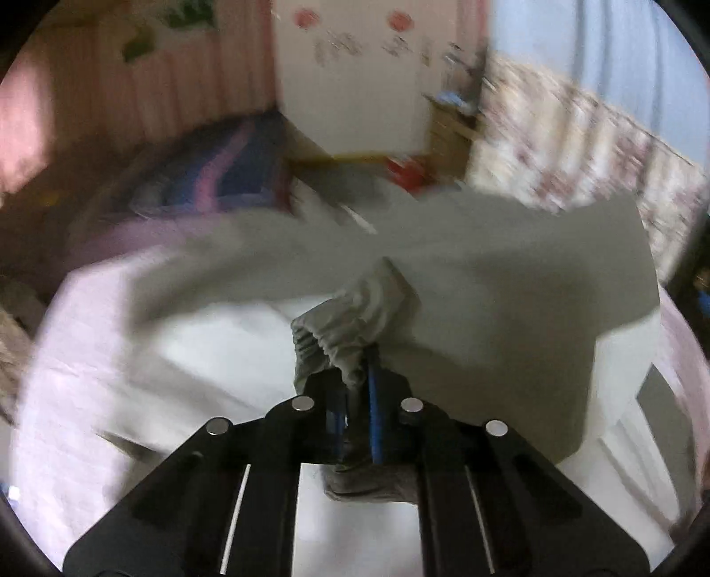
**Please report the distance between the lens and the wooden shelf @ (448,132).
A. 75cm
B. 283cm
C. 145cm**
C

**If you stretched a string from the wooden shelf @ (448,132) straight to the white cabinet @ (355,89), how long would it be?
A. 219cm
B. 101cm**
B

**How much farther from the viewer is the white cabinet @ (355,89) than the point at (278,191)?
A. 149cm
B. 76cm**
B

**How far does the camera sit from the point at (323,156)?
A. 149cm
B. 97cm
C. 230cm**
C

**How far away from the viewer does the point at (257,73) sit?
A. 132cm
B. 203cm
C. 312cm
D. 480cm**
B

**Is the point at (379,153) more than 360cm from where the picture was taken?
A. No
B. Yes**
A

